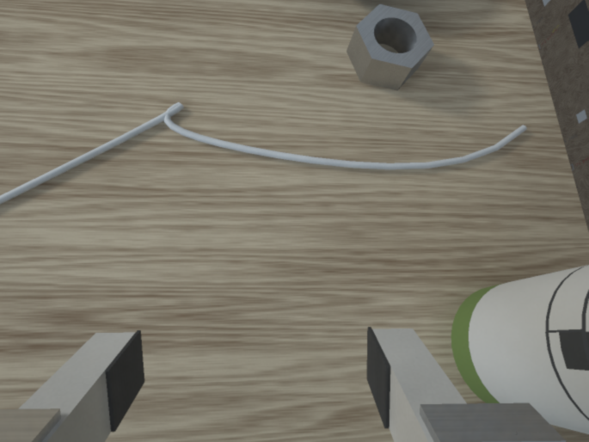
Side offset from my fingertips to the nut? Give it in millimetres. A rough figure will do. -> 74 mm right
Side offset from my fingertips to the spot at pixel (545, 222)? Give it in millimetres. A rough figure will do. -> 150 mm right
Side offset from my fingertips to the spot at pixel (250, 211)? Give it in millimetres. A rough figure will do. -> 7 mm left
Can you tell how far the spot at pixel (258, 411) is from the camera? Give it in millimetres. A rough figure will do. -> around 169 mm
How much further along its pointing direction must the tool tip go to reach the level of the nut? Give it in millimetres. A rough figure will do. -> around 131 mm
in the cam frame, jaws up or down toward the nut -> up
